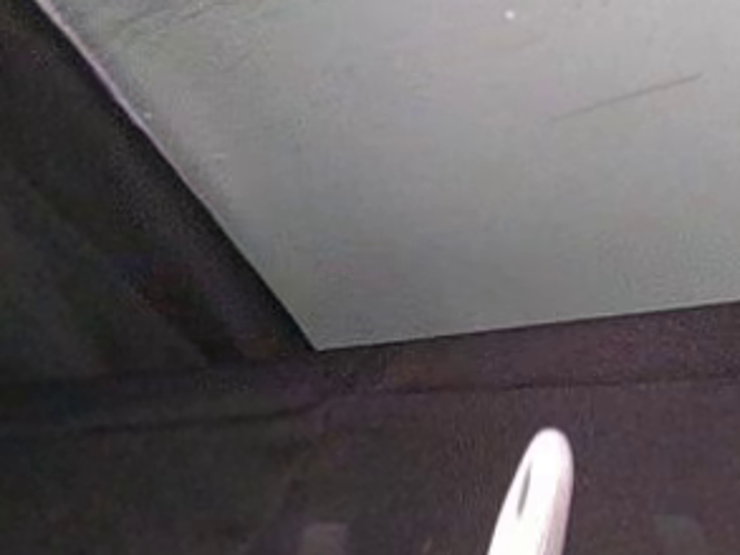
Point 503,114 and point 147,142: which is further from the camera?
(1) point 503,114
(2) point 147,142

2

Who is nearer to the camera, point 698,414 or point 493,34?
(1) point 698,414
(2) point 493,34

1

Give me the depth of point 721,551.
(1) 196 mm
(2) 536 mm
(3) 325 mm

3

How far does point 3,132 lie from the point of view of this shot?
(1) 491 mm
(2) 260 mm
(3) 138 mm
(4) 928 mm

4

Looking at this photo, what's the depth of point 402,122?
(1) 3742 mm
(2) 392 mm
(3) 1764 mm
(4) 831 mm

4

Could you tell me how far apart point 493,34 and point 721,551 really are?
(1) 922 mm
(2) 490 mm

2

